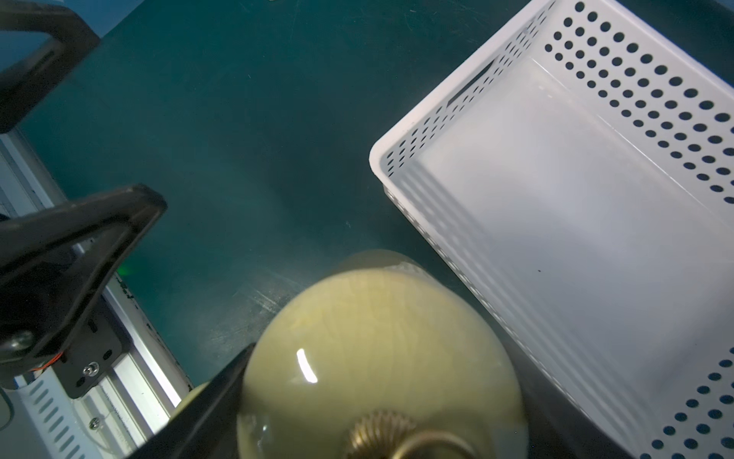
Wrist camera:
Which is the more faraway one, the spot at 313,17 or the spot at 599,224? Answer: the spot at 313,17
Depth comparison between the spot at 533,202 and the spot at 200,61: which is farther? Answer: the spot at 200,61
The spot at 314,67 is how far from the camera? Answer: approx. 12.9 inches
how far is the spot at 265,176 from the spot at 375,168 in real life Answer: approx. 6.2 inches
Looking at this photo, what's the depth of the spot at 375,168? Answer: approx. 8.5 inches
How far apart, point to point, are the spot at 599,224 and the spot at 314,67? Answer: approx. 14.6 inches
